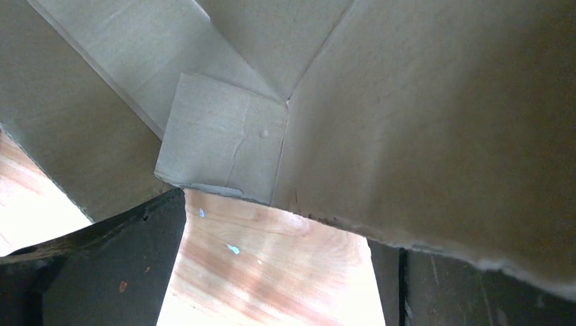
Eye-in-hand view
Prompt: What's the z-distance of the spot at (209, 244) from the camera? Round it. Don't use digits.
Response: Sixteen centimetres

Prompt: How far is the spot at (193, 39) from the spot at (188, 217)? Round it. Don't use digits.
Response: Nine centimetres

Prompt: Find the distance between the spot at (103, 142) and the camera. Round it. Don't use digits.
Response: Fourteen centimetres

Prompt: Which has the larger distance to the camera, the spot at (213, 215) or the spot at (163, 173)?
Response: The spot at (213, 215)

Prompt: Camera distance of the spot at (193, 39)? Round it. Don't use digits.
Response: Sixteen centimetres

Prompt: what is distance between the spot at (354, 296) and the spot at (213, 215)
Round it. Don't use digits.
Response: Nine centimetres

